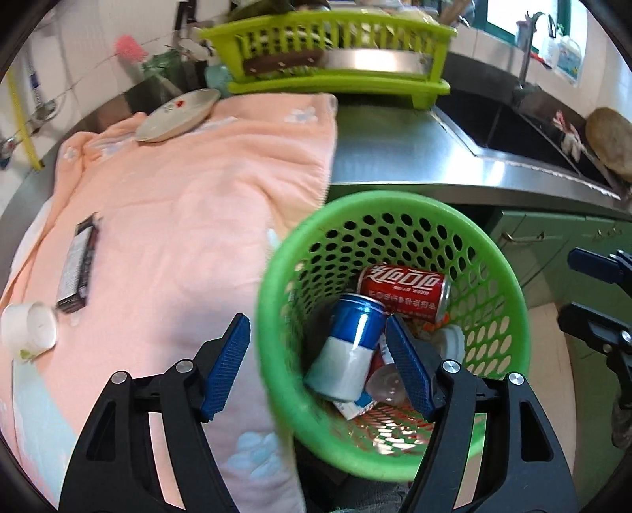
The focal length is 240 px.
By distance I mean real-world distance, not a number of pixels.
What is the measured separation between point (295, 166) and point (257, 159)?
45mm

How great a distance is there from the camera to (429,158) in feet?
0.889

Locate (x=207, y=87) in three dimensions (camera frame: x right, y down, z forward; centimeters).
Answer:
(-24.8, -37.5, 40.9)

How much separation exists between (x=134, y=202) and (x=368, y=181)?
282mm

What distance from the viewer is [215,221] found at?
0.206 m

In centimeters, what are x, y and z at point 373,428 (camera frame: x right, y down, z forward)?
(6.1, 19.4, 21.7)

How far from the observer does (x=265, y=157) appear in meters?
0.251

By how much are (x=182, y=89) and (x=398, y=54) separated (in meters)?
0.476

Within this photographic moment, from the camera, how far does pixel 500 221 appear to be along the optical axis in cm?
29.5

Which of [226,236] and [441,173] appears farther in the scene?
[441,173]

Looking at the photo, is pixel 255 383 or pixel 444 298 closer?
pixel 255 383

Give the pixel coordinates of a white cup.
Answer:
[28, 330]

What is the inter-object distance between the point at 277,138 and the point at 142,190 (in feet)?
0.619

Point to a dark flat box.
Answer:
(77, 270)

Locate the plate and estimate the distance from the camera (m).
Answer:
(178, 116), 0.364 m

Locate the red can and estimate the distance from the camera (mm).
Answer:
(405, 290), 269 mm

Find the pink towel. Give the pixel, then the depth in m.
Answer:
(190,221), 0.207 m

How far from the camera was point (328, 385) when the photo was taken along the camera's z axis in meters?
0.218

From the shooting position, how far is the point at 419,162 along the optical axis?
265 millimetres

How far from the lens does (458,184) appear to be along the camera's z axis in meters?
0.244

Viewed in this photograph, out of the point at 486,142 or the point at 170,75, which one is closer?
the point at 170,75

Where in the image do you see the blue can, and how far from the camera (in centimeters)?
[348, 351], 22.3 centimeters

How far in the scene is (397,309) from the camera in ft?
0.894
